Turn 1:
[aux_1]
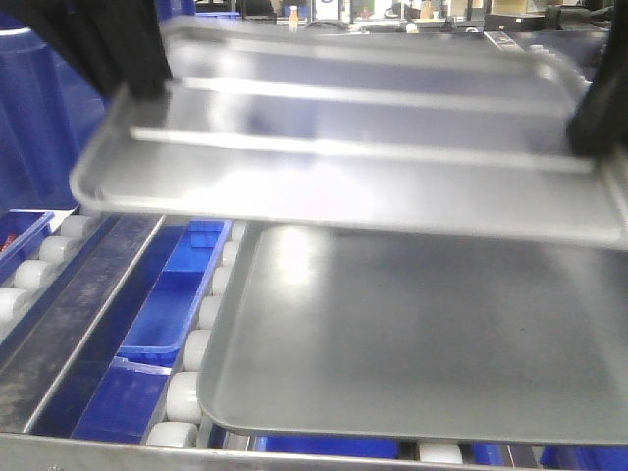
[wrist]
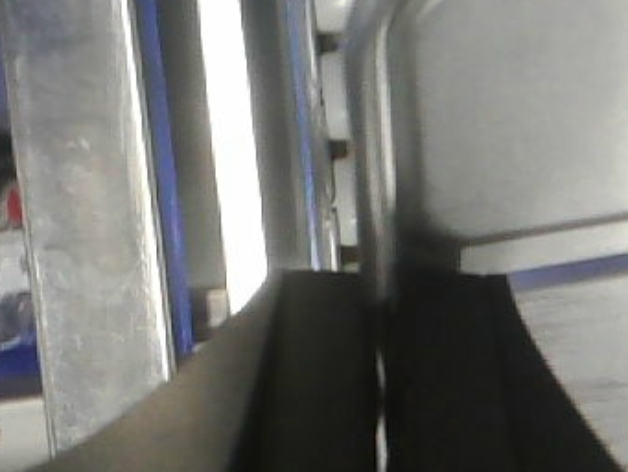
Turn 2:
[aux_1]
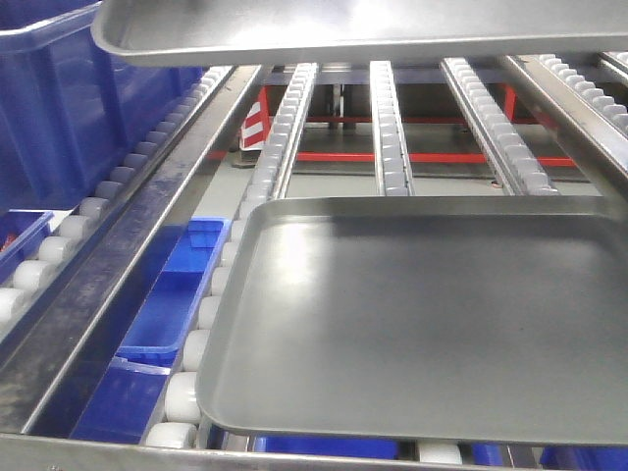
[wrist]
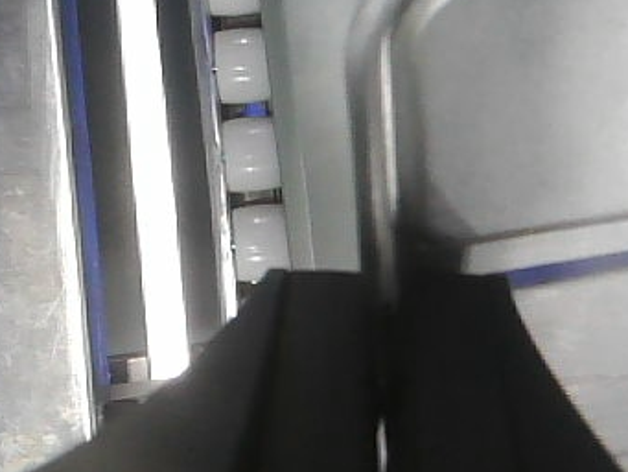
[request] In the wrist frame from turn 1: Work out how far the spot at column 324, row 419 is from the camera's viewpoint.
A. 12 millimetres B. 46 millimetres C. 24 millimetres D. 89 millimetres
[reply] D
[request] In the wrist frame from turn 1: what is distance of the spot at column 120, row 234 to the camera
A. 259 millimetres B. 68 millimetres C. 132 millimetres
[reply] A
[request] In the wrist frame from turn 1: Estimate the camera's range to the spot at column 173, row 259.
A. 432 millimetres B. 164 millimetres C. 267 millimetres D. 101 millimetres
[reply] C
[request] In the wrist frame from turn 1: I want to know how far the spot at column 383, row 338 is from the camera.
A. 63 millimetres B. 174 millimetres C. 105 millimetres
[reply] C
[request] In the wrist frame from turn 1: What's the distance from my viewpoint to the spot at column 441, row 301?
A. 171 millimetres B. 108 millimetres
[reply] B
